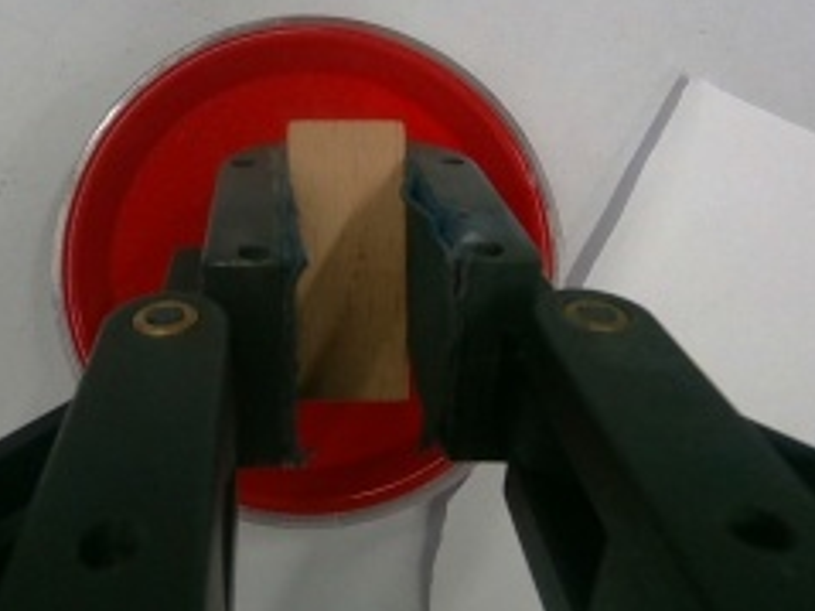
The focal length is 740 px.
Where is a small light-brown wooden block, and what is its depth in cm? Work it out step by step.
Location: (346, 151)
Edge pixels: (345, 120), (349, 396)
Apparent size = √((349 − 345)² + (396 − 120)²) = 276 px
Physical size ≈ 3.4 cm
Depth = focal length × physical size / apparent size = 740 × 3.4 / 276 = 9.1 cm
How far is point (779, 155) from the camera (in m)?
0.128
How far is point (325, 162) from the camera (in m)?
0.088
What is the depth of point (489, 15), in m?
0.131
